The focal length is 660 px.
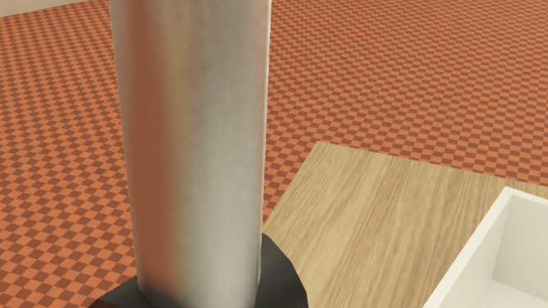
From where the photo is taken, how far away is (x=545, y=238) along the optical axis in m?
0.69

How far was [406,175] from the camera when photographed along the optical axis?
0.93 m

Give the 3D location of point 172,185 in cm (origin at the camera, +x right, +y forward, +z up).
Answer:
(-5.3, 34.7, -1.6)

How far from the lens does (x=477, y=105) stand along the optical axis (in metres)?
2.43

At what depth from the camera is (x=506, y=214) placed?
0.70 m

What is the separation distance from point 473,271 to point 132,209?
379 mm

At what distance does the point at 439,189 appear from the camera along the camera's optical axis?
2.952ft

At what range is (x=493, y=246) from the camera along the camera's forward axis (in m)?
0.69

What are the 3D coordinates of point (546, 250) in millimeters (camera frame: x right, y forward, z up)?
(282, 691, -100)

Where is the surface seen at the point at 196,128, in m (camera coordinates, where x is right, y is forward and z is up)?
(-0.038, 0.328, 0.013)

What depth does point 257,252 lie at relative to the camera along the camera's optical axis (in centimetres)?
40.9

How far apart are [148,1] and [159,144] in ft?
0.25

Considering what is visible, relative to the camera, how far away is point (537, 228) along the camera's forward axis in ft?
2.25

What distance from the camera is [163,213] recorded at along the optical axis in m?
0.36
